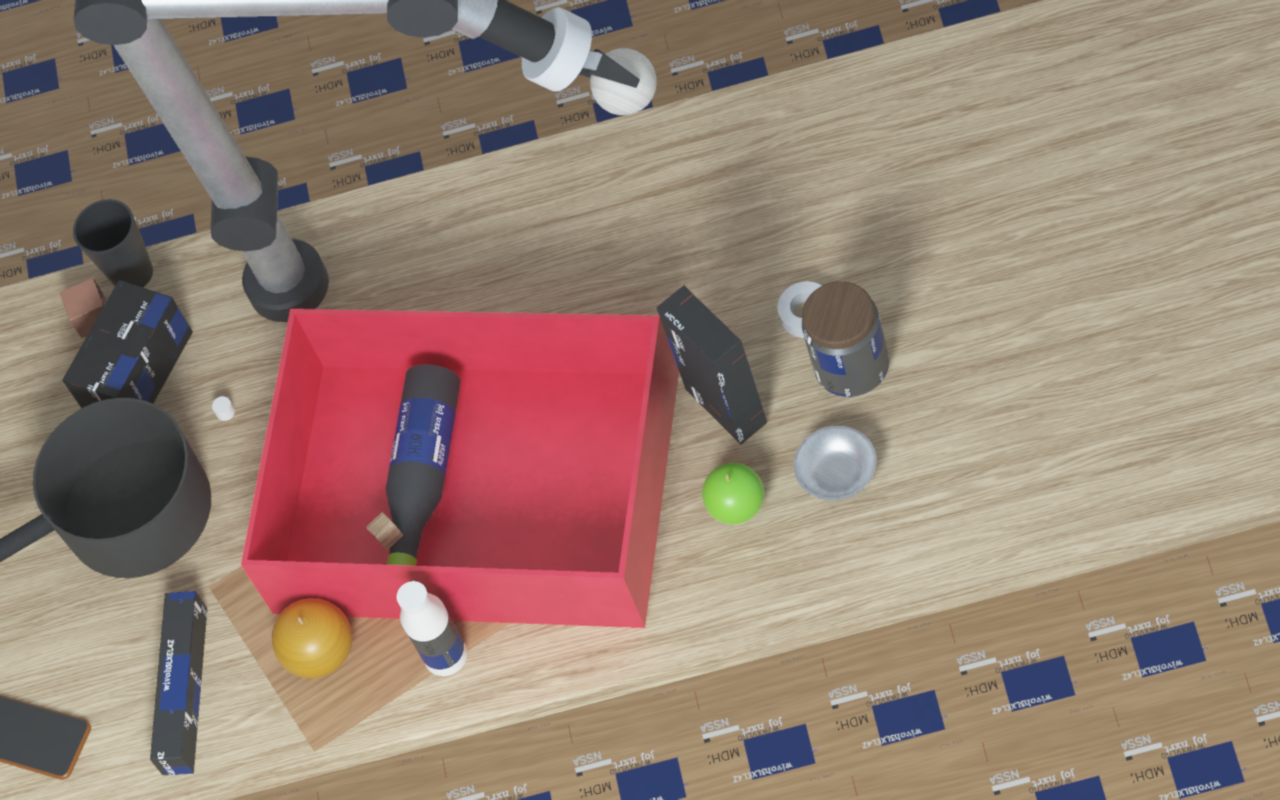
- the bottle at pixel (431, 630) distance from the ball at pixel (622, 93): 0.57 metres
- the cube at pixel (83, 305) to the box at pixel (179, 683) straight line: 0.49 metres
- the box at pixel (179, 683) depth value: 3.52 metres
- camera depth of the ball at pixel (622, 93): 3.41 metres
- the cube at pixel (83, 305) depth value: 3.77 metres
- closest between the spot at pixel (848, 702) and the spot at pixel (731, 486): the spot at pixel (731, 486)
